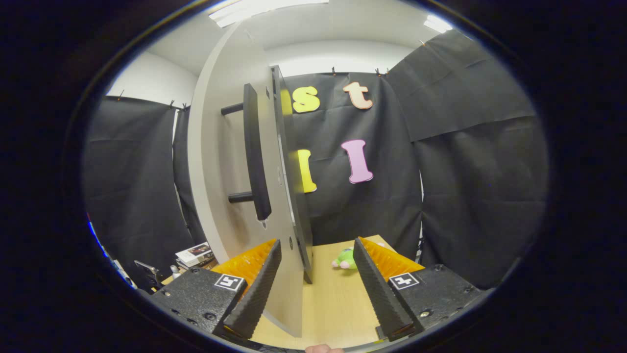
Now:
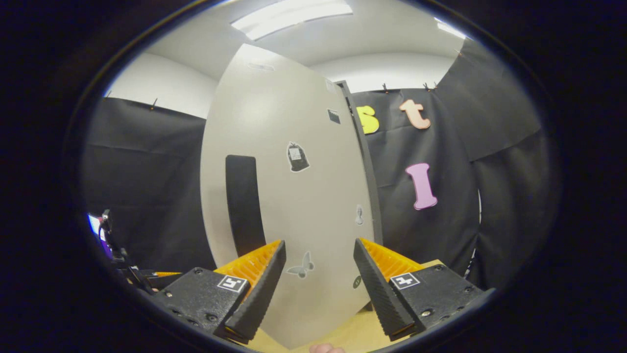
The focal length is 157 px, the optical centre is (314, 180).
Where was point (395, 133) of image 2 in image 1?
[334, 112]
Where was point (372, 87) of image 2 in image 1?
[321, 70]
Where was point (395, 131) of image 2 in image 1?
[335, 110]
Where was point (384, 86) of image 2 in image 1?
[333, 69]
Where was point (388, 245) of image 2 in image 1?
[325, 217]
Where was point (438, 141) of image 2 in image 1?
[378, 121]
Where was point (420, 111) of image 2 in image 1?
[364, 92]
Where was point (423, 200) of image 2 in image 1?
[358, 175]
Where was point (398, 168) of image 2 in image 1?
[334, 143]
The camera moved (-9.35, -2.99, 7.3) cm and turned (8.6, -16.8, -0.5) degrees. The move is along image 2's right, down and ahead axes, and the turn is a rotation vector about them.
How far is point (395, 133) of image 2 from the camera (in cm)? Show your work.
Same point in image 1: (334, 112)
Lens distortion: too large to triangulate
Depth by eye: about 83.3 cm
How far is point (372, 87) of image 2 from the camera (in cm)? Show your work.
Same point in image 1: (321, 70)
Lens distortion: too large to triangulate
Depth by eye: about 93.8 cm
